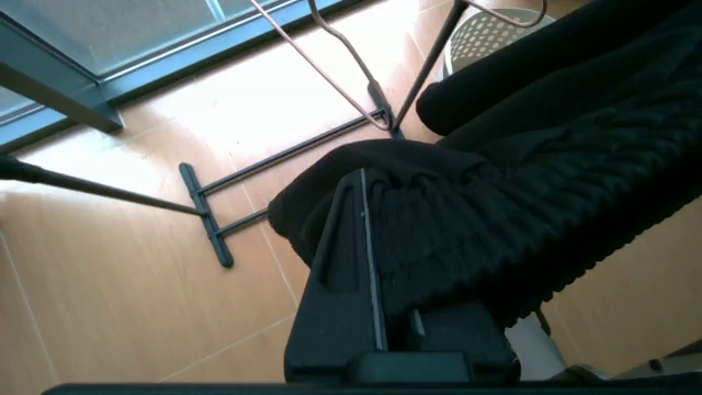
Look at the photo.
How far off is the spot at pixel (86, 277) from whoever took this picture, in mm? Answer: 1219 mm
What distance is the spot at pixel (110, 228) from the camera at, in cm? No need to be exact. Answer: 124 cm
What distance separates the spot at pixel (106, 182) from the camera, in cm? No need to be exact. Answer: 126 cm
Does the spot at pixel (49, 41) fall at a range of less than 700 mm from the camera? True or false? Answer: False
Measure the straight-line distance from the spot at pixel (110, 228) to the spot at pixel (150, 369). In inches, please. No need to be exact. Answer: 20 in
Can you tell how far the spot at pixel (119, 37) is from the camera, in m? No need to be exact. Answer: 1.12 m
